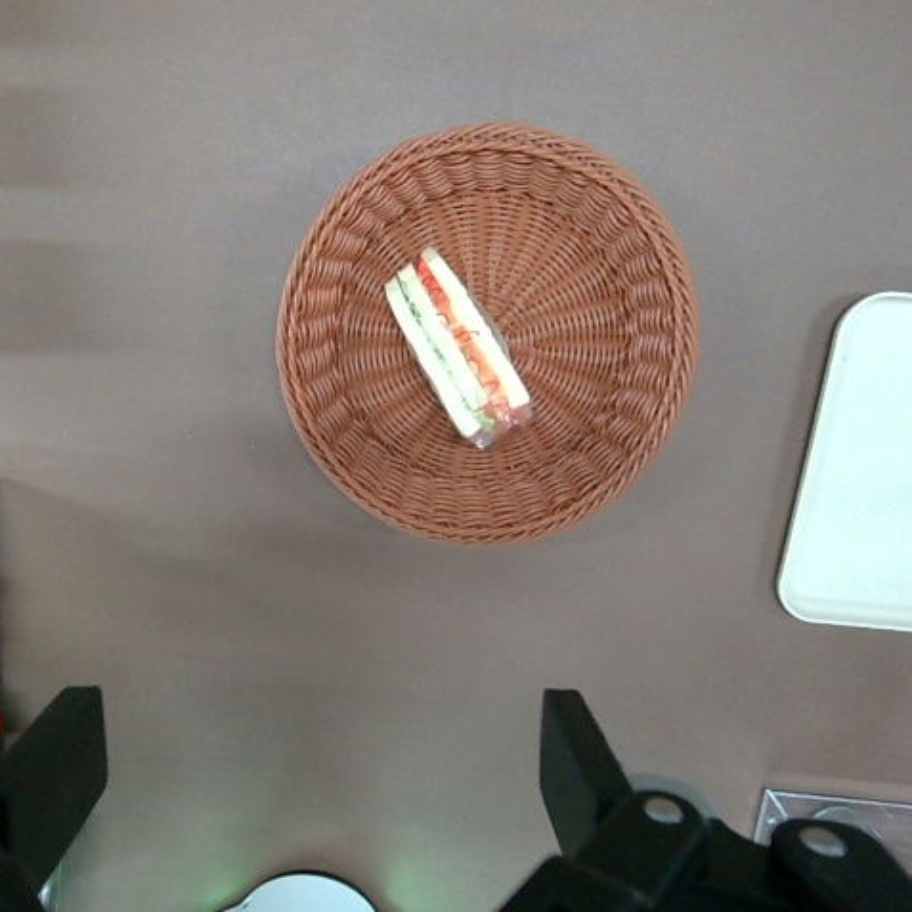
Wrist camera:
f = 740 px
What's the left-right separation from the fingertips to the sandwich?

right by 6.3 centimeters

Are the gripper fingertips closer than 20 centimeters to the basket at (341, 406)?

no

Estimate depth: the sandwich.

48.6 centimeters

